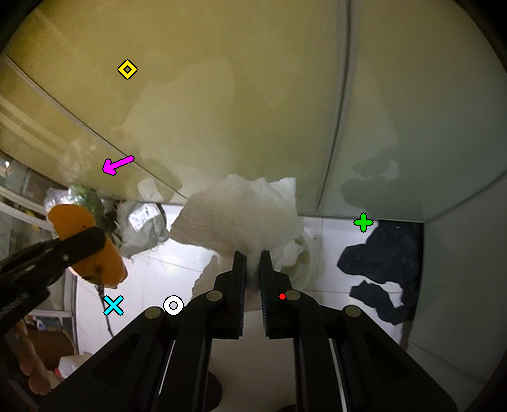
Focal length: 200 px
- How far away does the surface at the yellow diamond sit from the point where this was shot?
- 10.5 centimeters.
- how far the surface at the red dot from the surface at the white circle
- 59.7 centimeters.
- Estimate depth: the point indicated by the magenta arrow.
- 34.6 centimeters.
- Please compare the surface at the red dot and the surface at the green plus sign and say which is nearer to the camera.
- The surface at the red dot.
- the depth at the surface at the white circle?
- 53.9 centimeters.
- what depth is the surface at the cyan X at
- 59.6 centimeters.
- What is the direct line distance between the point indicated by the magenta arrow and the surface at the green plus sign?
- 66.1 centimeters.
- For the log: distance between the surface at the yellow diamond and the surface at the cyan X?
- 84.7 centimeters.
